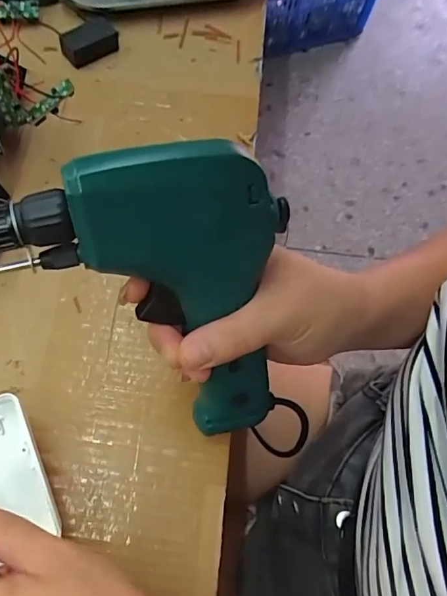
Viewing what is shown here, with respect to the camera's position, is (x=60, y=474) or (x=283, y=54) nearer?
(x=60, y=474)

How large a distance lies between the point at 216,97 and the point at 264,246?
291mm

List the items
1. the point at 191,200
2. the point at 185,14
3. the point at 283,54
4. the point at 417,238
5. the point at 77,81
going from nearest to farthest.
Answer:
the point at 191,200 < the point at 77,81 < the point at 185,14 < the point at 417,238 < the point at 283,54

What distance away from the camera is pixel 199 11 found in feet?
1.680

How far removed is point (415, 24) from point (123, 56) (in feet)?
6.637

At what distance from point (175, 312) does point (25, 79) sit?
32.7 centimetres

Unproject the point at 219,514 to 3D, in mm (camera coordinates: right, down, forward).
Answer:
(-3, 132, 270)

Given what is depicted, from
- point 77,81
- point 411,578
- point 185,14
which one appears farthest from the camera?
point 185,14

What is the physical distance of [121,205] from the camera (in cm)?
19.2

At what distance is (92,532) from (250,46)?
46.0 centimetres

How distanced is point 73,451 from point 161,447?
5.6 centimetres

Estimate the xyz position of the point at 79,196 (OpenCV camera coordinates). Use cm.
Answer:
(-5.9, -3.9, 18.5)

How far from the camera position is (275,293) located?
0.772ft

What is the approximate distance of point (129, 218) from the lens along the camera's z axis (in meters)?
0.196

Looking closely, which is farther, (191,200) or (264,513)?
(264,513)

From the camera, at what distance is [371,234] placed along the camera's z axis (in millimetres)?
1506

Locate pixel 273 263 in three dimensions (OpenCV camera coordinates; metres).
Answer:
(0.022, -0.015, 0.247)

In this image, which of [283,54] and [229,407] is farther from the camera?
[283,54]

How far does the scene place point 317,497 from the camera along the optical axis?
15.33 inches

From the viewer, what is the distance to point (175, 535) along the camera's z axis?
0.856 feet

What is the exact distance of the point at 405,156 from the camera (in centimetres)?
167.9

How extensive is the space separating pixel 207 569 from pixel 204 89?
0.415 meters

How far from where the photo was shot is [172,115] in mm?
441
